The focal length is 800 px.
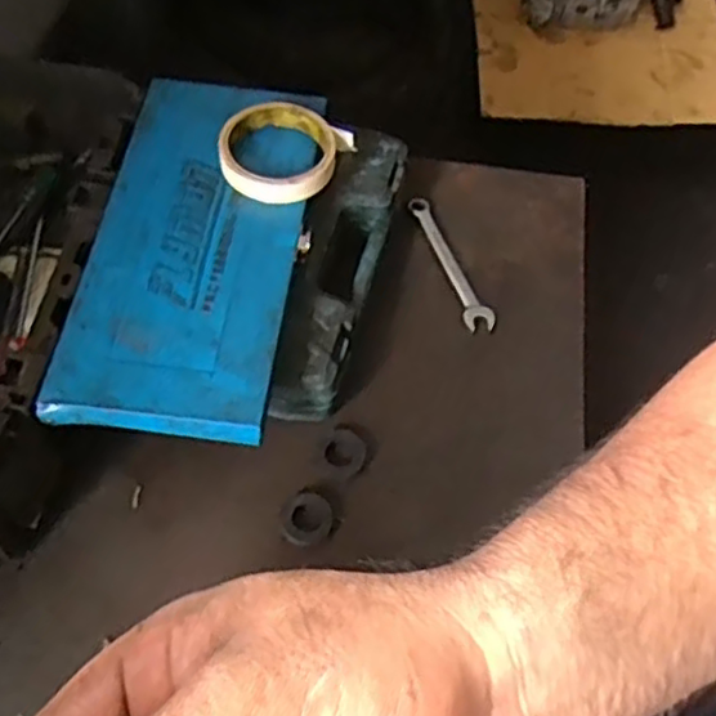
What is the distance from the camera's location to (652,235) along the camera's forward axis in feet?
5.91

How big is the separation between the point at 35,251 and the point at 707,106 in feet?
4.65

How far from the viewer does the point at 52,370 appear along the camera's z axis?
0.54 metres

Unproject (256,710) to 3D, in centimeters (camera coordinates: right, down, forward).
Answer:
(-2.1, 7.2, 16.3)

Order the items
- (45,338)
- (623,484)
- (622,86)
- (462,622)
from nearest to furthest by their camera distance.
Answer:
(462,622), (623,484), (45,338), (622,86)

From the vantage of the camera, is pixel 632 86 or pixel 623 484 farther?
pixel 632 86

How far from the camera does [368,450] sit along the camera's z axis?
0.60 meters

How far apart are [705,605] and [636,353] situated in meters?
1.60

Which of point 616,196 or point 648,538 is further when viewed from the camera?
point 616,196

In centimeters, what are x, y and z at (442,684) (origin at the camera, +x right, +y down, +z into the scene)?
(1.9, 7.3, 17.8)

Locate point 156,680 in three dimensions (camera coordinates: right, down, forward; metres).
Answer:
(-0.049, 0.079, 0.193)

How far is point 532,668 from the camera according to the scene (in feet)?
0.64

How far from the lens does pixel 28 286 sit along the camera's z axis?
65.7 cm

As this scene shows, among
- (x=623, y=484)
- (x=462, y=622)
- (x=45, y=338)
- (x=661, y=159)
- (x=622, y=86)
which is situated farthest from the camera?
(x=661, y=159)

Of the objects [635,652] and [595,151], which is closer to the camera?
[635,652]

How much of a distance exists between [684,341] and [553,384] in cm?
125.5

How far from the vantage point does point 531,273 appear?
70.1 centimetres

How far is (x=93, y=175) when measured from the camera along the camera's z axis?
637mm

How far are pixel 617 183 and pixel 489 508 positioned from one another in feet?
4.62

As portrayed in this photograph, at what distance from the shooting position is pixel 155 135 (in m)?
0.66

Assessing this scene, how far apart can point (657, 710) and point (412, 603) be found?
9.0cm

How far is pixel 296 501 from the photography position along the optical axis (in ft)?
1.89

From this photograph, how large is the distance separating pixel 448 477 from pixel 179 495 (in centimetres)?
19.9
